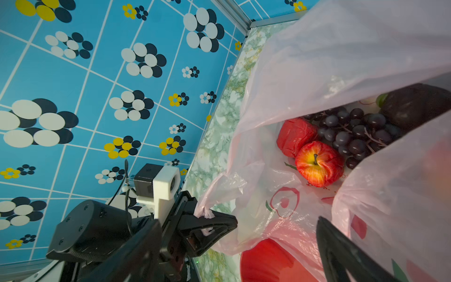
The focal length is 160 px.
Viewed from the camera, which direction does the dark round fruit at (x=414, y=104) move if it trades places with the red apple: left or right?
left
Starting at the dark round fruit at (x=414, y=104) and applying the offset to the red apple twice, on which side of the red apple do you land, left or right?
left
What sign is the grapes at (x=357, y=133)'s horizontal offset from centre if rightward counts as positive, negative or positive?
positive
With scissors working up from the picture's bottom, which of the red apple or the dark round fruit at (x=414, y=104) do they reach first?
the red apple
